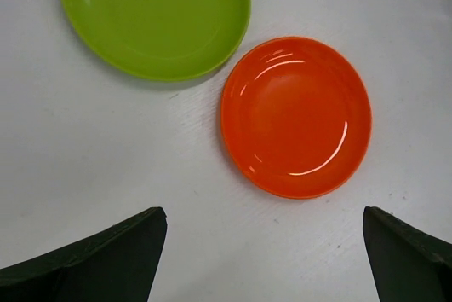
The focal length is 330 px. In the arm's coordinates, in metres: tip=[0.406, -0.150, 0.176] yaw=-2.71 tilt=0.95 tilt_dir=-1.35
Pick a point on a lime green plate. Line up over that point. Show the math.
Lime green plate: pixel (163, 24)
Spot straight below the gripper: (218, 201)
Offset right in the image ≈ -0.048 m
Offset up in the image ≈ 0.152 m
Image right, in the arm's axes = (cos(yaw), sin(yaw)) = (cos(-2.71), sin(-2.71)) = (-0.908, -0.418)
Image up, in the arm's axes = (-sin(yaw), cos(yaw)) = (0.418, -0.908)
Move = offset right × image right + offset up × image up = -0.048 × (-0.908, -0.418) + 0.152 × (0.418, -0.908) = (0.107, -0.118) m
Goal = tip + move = (0.406, -0.150) + (0.107, -0.118) = (0.513, -0.268) m
Length of the move = √(0.107² + (-0.118)²) = 0.159 m
Lined up before the move (within 0.02 m)? 0.159 ≥ 0.02, so no
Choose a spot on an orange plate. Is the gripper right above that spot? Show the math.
Orange plate: pixel (295, 108)
Spot straight below the gripper: (218, 201)
Offset right in the image ≈ 0.073 m
Offset up in the image ≈ 0.086 m
Image right, in the arm's axes = (cos(yaw), sin(yaw)) = (cos(-2.71), sin(-2.71)) = (-0.908, -0.418)
Image up, in the arm's axes = (-sin(yaw), cos(yaw)) = (0.418, -0.908)
Move = offset right × image right + offset up × image up = 0.073 × (-0.908, -0.418) + 0.086 × (0.418, -0.908) = (-0.030, -0.109) m
Goal = tip + move = (0.406, -0.150) + (-0.030, -0.109) = (0.376, -0.259) m
Length of the move = √((-0.030)² + (-0.109)²) = 0.113 m
Lined up (within 0.02 m)? 0.113 ≥ 0.02, so no
